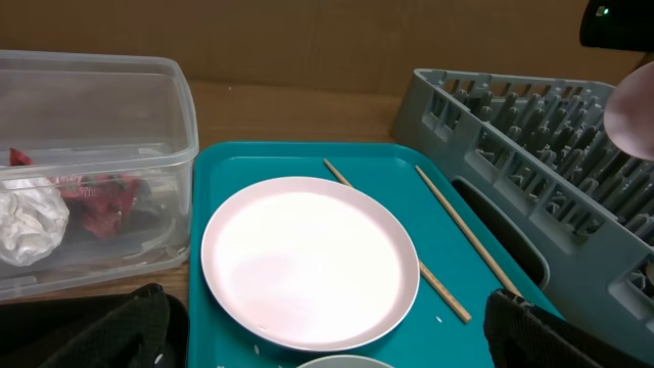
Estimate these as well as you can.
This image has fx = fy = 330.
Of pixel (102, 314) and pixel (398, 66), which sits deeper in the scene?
pixel (398, 66)

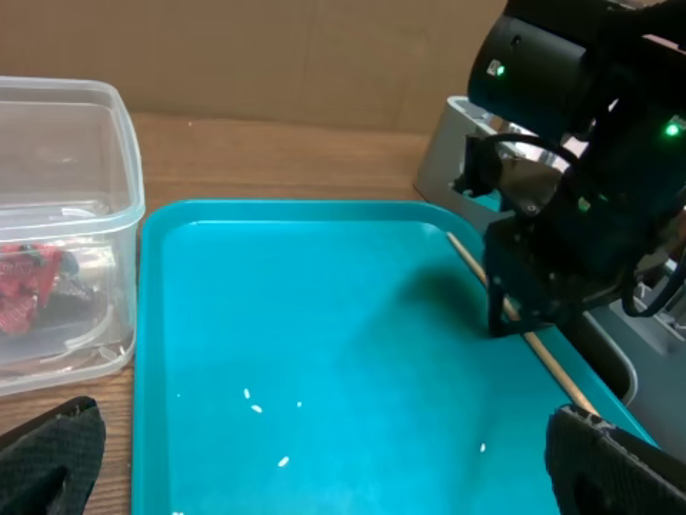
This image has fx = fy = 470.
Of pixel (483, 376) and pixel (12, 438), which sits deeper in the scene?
pixel (483, 376)

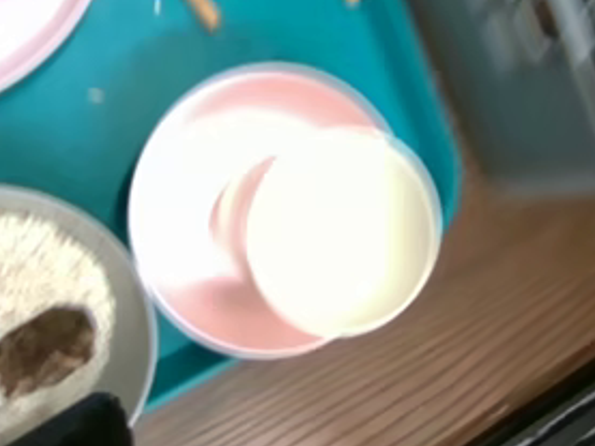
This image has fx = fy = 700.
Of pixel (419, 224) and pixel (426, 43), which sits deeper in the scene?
pixel (426, 43)

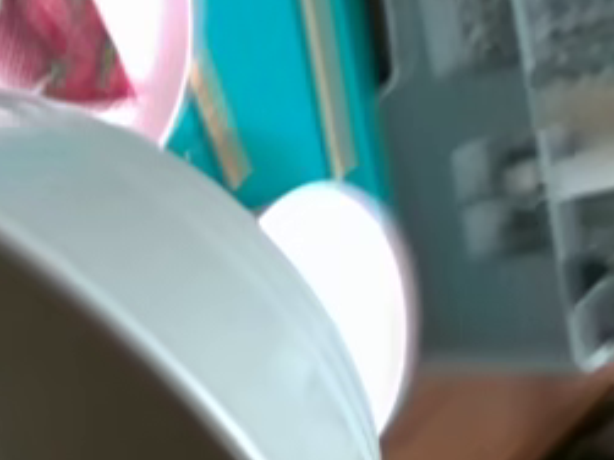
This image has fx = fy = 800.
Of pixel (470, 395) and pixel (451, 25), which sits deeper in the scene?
pixel (470, 395)

